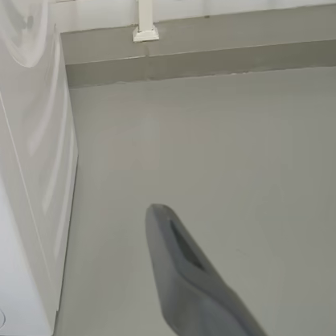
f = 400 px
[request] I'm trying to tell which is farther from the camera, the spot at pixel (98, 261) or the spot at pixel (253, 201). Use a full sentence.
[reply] For the spot at pixel (98, 261) versus the spot at pixel (253, 201), the deeper object is the spot at pixel (253, 201).
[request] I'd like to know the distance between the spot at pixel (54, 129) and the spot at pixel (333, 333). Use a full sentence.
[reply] The vector from the spot at pixel (54, 129) to the spot at pixel (333, 333) has a length of 16.8 inches.
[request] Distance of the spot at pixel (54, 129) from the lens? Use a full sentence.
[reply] The range from the camera to the spot at pixel (54, 129) is 21.9 inches.
